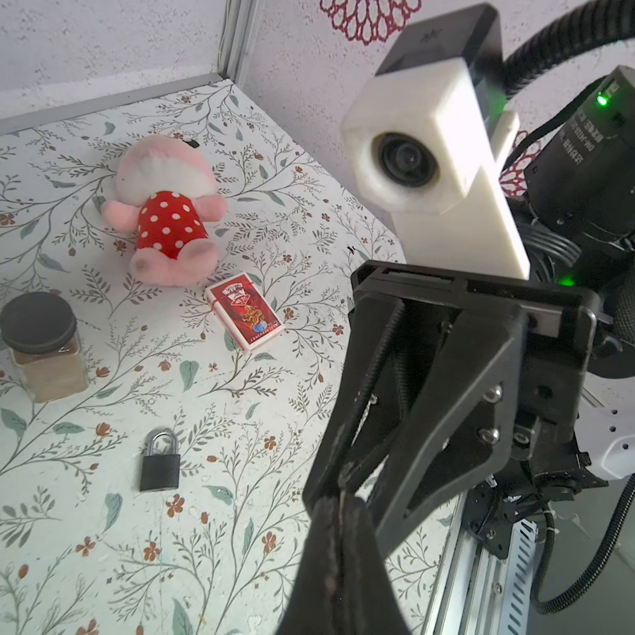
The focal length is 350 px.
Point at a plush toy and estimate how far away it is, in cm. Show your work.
Position in the image: (166, 186)
Edge pixels: (133, 146), (202, 282)
Size in the image = sqrt((202 - 133)^2 + (282 - 146)^2) = 153 px
True size ≈ 16.7 cm
Distance = focal length * true size / size in the image = 350 * 16.7 / 153 = 38.2 cm
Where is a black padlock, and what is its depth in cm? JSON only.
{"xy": [160, 468], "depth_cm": 32.8}
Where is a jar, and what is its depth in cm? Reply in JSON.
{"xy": [36, 316], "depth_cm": 25.8}
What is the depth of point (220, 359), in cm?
41.6
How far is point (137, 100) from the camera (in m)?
0.561
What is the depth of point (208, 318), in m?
0.432
